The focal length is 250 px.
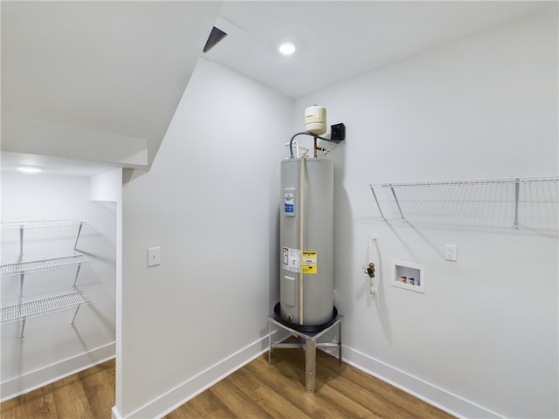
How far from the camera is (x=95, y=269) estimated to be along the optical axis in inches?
83.0

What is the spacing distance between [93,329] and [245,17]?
8.56ft

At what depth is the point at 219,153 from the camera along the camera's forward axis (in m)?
1.96

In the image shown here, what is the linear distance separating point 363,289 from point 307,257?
58cm

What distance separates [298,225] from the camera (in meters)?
1.99

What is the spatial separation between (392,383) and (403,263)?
0.95 metres

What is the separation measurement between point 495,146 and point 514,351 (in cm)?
123

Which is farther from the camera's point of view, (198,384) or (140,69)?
(198,384)

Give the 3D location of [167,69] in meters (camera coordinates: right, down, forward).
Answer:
(-0.49, -0.61, 1.10)

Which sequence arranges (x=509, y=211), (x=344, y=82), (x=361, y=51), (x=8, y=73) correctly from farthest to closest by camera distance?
(x=344, y=82) > (x=361, y=51) > (x=509, y=211) > (x=8, y=73)

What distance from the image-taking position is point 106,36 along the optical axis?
0.89m

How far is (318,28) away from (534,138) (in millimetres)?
1397

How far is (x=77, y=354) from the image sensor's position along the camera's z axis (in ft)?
6.64

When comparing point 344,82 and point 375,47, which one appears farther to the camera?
point 344,82

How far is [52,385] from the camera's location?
6.14 ft

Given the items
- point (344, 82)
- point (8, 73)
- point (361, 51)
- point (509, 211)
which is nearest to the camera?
point (8, 73)

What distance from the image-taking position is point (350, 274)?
86.4 inches

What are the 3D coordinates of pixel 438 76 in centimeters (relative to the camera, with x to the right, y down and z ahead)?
(110, -92, 174)

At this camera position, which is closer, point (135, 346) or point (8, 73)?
point (8, 73)

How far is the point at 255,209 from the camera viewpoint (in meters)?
2.24

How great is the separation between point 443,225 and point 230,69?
1.98 metres

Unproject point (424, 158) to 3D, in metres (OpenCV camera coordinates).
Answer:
(1.04, -0.37, 1.79)

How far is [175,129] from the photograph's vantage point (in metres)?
1.69
